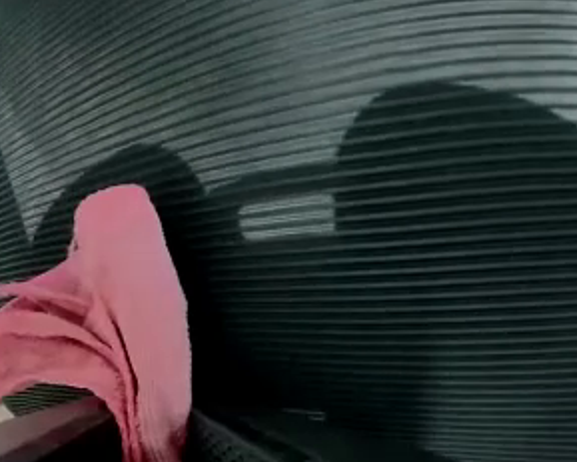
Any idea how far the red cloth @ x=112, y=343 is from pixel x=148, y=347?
1.3 centimeters
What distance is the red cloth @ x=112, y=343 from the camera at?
8.0 centimeters
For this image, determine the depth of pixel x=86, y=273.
8.5 centimeters
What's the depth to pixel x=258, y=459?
6.4 centimeters
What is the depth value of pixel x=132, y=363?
7.7 centimeters
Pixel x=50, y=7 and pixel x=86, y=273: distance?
12.9 centimeters
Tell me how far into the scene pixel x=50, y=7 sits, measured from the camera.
9.3 centimeters
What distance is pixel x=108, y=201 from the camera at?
8.9 centimeters
